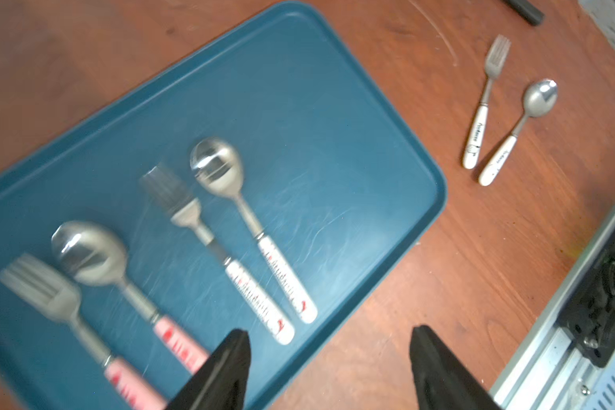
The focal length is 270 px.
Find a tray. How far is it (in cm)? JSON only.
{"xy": [345, 186], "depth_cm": 27.6}
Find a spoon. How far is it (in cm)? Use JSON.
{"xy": [540, 97], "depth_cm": 34.5}
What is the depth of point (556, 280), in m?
0.33
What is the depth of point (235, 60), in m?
0.27
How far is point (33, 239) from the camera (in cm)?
20.9
